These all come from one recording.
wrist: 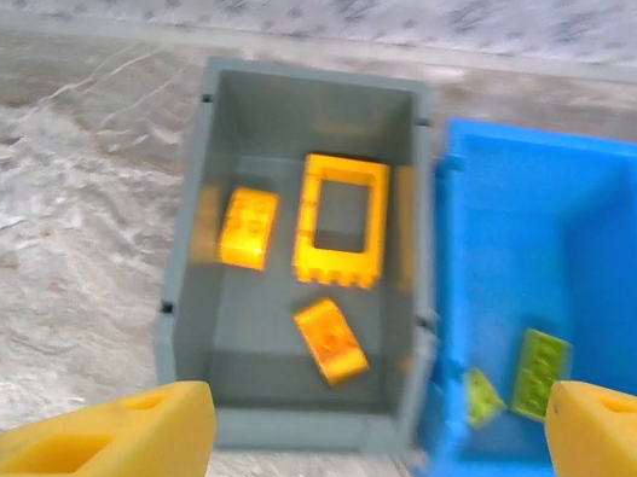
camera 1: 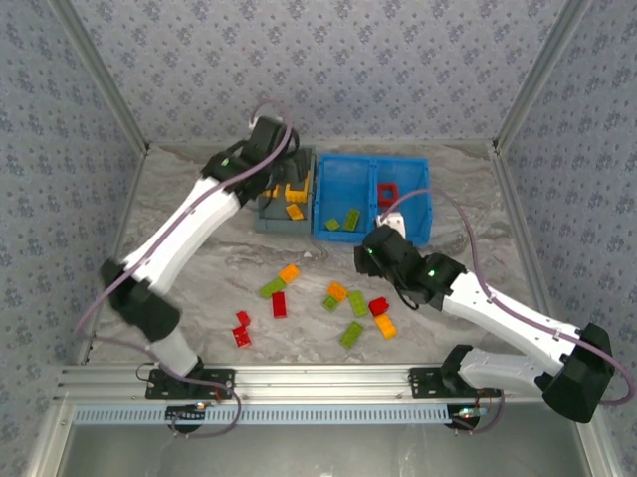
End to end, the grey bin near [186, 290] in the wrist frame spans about 25.0 cm.
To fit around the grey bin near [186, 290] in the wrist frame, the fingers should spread 14.9 cm.
